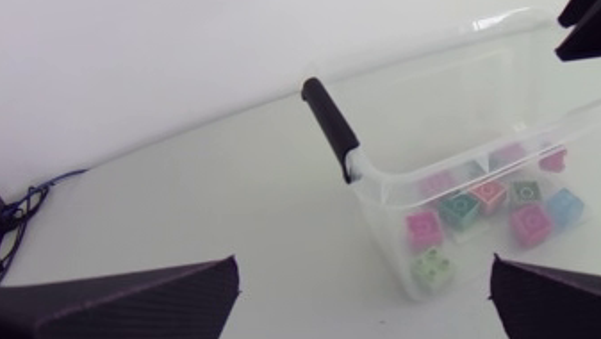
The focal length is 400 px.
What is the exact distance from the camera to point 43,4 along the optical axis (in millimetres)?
508

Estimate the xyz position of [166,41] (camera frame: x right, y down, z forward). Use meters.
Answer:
(-0.218, -0.199, 0.598)

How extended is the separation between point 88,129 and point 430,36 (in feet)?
2.10

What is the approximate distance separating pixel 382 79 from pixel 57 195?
614 millimetres

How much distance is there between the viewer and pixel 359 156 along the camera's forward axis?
0.786 ft

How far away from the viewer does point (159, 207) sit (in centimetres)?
54.6

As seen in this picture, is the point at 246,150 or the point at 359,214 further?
the point at 246,150

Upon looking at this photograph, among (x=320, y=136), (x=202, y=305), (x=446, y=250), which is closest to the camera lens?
(x=202, y=305)

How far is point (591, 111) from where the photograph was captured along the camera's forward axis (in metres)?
0.22

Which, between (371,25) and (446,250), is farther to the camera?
(371,25)

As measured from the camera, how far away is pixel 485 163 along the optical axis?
0.706 ft

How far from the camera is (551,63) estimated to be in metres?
0.37

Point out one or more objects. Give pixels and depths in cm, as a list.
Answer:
- matt black clip (329, 127): 26.8 cm

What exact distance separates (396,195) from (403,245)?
7.9cm

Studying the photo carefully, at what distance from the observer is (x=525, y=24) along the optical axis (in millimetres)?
365

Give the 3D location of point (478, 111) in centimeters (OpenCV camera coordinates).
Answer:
(19.5, -6.4, 41.0)

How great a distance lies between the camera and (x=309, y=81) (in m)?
0.32

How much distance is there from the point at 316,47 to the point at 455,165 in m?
0.49
